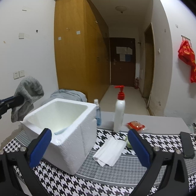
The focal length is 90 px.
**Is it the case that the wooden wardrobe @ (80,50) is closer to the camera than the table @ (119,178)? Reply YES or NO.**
NO

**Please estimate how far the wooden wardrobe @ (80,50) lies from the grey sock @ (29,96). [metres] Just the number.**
1.33

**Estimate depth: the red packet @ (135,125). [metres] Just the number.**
0.38

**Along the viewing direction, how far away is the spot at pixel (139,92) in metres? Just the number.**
3.10

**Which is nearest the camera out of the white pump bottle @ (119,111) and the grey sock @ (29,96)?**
grey sock

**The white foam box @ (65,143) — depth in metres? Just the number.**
0.15

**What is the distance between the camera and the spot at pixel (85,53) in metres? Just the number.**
1.27

